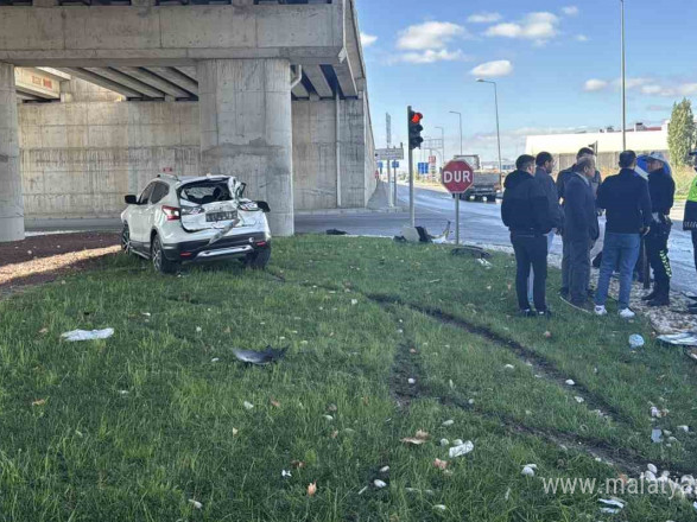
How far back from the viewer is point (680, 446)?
4.43 metres

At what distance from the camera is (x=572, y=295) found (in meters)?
9.26

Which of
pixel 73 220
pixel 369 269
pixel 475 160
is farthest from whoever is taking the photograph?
pixel 475 160

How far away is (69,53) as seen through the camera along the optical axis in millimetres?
17408

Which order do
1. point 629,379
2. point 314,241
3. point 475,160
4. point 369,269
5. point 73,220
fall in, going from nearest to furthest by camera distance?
point 629,379
point 369,269
point 314,241
point 73,220
point 475,160

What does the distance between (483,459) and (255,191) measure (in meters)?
14.2

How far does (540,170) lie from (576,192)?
53 cm

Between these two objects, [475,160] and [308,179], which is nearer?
[308,179]

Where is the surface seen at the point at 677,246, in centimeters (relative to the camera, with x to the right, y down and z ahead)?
(746, -34, 1637)

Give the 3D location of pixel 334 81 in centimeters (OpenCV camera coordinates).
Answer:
(-60, -741, 2949)

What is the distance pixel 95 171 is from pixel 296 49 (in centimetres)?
2001

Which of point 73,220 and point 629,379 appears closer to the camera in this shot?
point 629,379

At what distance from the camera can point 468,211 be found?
32434mm

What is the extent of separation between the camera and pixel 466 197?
156ft

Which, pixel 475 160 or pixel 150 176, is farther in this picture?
pixel 475 160

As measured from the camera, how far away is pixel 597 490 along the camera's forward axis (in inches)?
148

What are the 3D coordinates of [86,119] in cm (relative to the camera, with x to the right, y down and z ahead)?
(-1237, -668, 3352)

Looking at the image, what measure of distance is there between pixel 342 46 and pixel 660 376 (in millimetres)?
13407

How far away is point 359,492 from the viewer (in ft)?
11.9

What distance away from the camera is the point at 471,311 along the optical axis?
8.59 metres

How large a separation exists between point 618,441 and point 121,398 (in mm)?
3226

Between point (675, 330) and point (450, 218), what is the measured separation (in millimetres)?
20198

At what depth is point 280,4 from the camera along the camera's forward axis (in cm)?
1740
